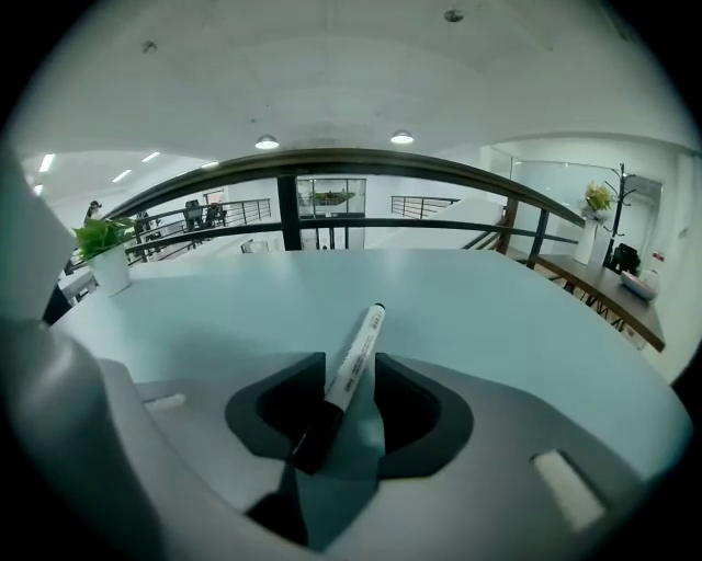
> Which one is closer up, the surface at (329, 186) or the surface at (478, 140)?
the surface at (478, 140)
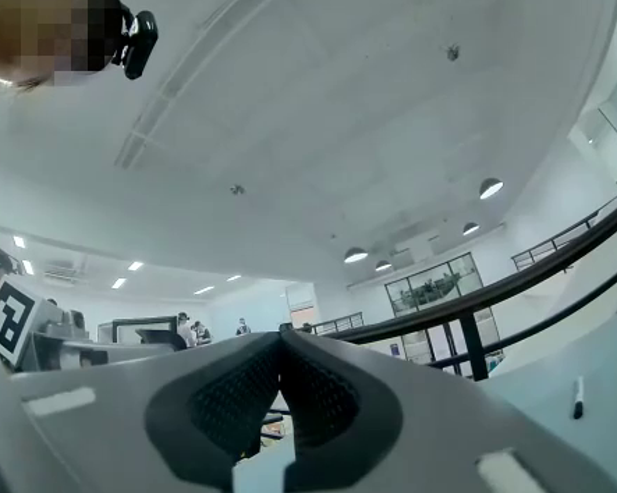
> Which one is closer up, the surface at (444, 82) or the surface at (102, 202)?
the surface at (102, 202)
